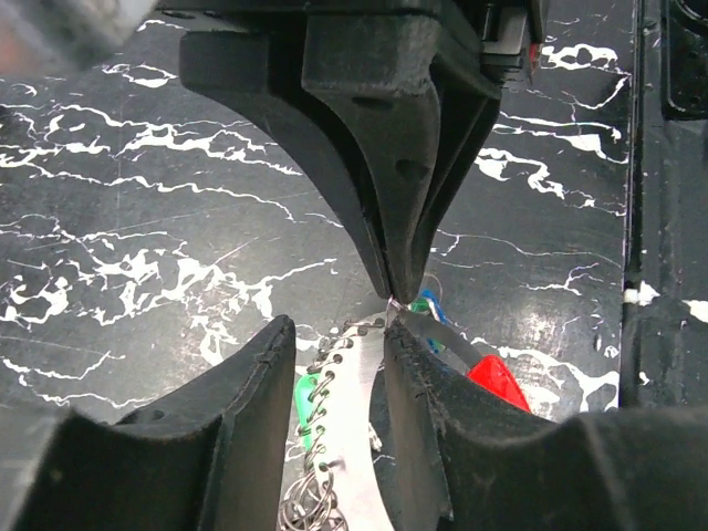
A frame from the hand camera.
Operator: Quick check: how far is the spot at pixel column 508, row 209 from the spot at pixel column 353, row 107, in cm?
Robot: 21.4 cm
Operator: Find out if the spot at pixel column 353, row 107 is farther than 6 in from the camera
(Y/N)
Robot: N
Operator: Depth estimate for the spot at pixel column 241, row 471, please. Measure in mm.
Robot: 66 mm
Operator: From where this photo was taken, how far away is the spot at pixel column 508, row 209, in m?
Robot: 0.285 m
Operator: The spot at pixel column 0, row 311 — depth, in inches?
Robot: 11.2 in
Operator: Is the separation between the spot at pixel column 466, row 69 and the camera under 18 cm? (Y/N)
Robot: Y
